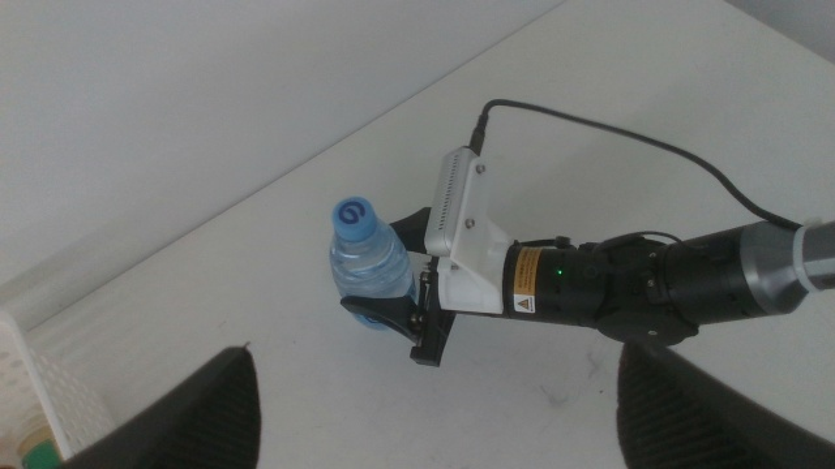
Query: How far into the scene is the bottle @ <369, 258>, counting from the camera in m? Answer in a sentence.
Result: It's roughly 0.462 m from the lens.
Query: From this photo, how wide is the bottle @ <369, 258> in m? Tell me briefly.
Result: roughly 0.062 m
